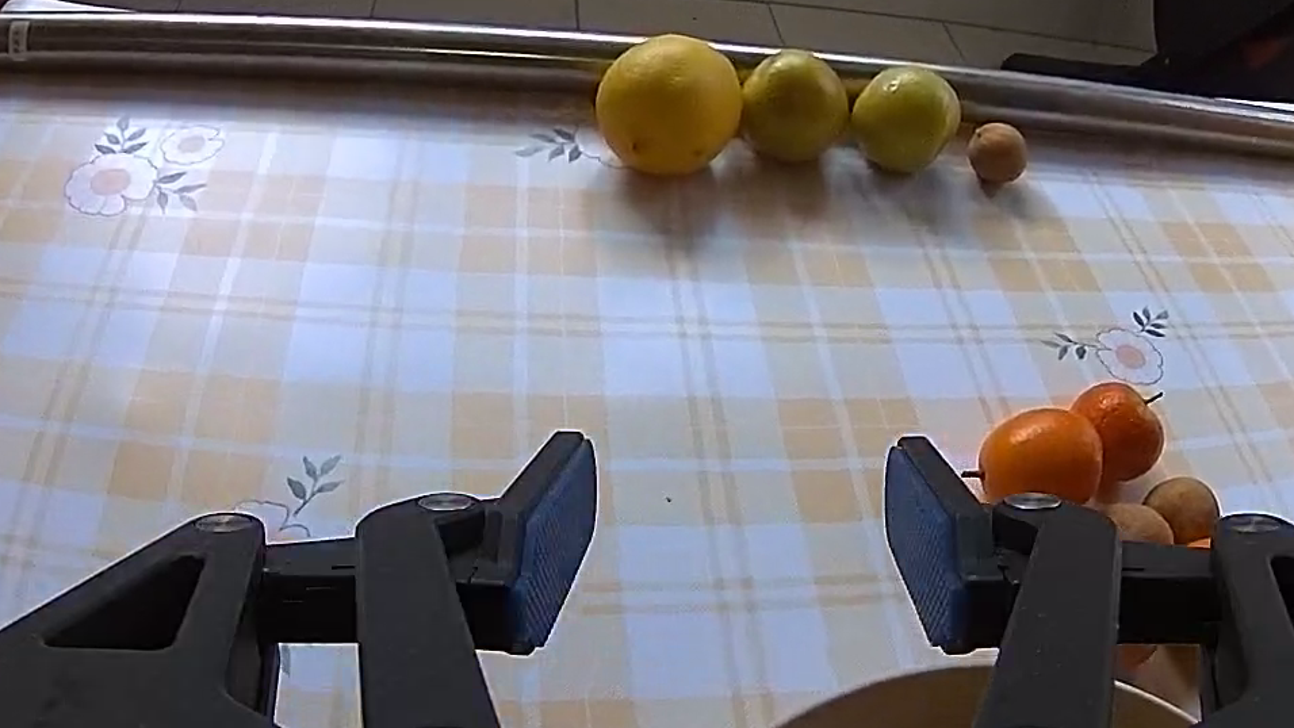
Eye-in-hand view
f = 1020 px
| the lemon near [667, 100] width estimate | 0.057 m |
| the lemon near [667, 100] distance from the yellow checked cloth near [95, 314] | 0.225 m |
| front-most of the yellow checked cloth, the small brown fruit near [998, 149] | the yellow checked cloth |
| depth reading for the lemon near [667, 100] | 0.383 m |
